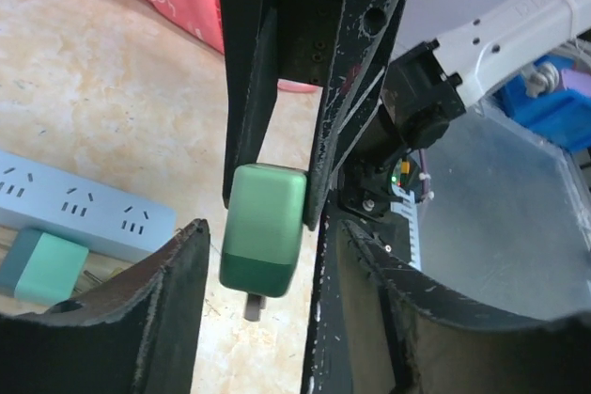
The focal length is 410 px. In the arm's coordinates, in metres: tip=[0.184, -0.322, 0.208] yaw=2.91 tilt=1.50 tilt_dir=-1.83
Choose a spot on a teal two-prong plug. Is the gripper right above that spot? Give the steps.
Teal two-prong plug: pixel (40, 269)
Where the gripper would land: (272, 230)
Gap right in the picture ≈ -0.091 m
Gap up in the picture ≈ 0.033 m (measured parallel to the ground, though from here the point appears below the landing spot)
Picture right, in the arm's axes = (cos(yaw), sin(yaw)) = (cos(2.91), sin(2.91)) = (-0.973, 0.230)
Picture up, in the arm's axes = (-sin(yaw), cos(yaw)) = (-0.230, -0.973)
Move = gap right * picture right + gap up * picture up = -0.091 * (-0.973, 0.230) + 0.033 * (-0.230, -0.973) = (0.081, -0.053) m
Target = tip + move = (0.184, -0.322) + (0.081, -0.053) = (0.265, -0.375) m
Distance to move = sqrt(0.081^2 + (-0.053)^2) = 0.097 m
Lined up (within 0.02 m)? 0.097 >= 0.02, so no
